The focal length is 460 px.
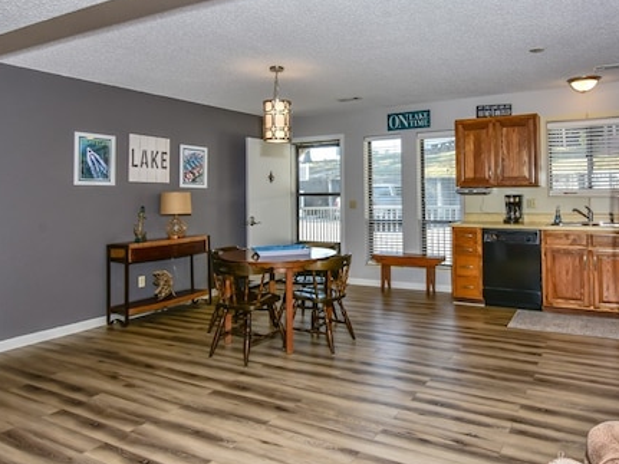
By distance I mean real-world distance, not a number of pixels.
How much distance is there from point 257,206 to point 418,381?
3.71 metres

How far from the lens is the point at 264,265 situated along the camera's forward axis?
361 centimetres

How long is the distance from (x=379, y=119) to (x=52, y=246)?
4.09m

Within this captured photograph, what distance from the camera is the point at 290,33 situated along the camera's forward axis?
3.25m

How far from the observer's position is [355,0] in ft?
8.75

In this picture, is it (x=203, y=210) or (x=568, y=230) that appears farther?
(x=203, y=210)

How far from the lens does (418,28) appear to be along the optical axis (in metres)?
3.11

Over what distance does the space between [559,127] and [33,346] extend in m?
5.75

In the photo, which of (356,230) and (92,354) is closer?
(92,354)

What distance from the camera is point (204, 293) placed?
550 centimetres

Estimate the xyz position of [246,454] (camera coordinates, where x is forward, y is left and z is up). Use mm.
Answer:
(2372, 298, -1082)

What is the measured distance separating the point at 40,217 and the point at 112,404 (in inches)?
86.7

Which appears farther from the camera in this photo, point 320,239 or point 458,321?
point 320,239

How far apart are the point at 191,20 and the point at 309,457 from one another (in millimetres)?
2713

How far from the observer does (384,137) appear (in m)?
6.26

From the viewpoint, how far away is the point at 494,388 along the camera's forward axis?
9.73 ft

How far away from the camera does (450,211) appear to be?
589 centimetres

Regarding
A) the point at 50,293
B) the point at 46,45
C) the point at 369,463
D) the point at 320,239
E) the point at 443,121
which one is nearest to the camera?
the point at 369,463

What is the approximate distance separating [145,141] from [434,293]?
3.84 metres

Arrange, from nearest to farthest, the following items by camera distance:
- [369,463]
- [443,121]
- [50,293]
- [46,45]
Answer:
[369,463]
[46,45]
[50,293]
[443,121]

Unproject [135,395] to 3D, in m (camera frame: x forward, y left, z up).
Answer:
(3.13, 1.09, -1.03)

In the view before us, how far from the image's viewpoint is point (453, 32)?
3174 mm

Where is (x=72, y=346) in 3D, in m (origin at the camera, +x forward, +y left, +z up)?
(4.25, 2.01, -0.97)
